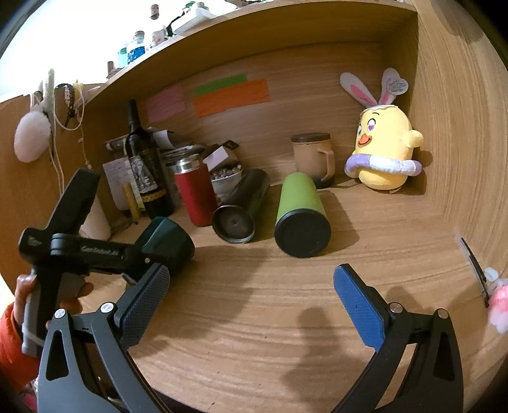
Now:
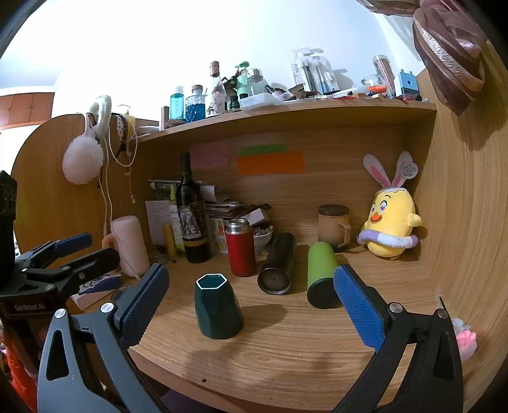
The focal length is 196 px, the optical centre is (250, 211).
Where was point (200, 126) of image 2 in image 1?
[138, 64]
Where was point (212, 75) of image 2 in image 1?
[151, 16]
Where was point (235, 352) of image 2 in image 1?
[175, 327]
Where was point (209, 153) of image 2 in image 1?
[165, 101]
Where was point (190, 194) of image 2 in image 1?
[138, 142]
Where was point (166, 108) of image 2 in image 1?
[110, 63]
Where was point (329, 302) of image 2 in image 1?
[309, 249]
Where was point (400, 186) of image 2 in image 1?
[389, 103]
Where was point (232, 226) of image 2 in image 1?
[181, 163]
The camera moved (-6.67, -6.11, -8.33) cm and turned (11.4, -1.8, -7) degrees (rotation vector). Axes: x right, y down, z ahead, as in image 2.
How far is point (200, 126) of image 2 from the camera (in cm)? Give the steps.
Match in image 1: (138, 64)
Lens distortion: too large to triangulate
Depth by eye ≈ 39.6 cm
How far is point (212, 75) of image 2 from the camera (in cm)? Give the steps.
Match in image 1: (151, 16)
Lens distortion: too large to triangulate
Depth by eye ≈ 39.8 cm
